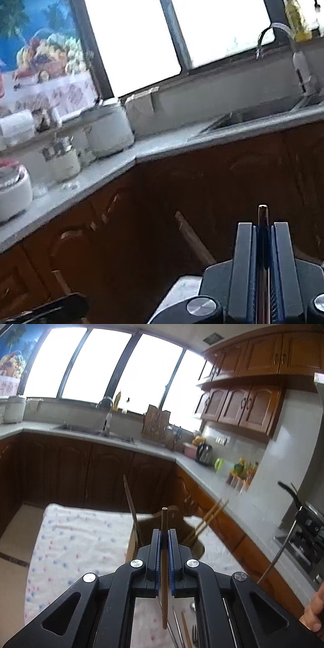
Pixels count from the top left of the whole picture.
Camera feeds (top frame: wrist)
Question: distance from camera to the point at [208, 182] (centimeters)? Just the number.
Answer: 141.3

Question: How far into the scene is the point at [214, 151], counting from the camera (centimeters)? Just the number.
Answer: 135.4

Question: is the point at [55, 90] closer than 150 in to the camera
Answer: Yes.

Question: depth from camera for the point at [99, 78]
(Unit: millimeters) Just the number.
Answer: 2324

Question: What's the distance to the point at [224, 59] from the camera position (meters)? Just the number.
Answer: 1.787

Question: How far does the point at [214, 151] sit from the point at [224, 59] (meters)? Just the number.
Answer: 0.655

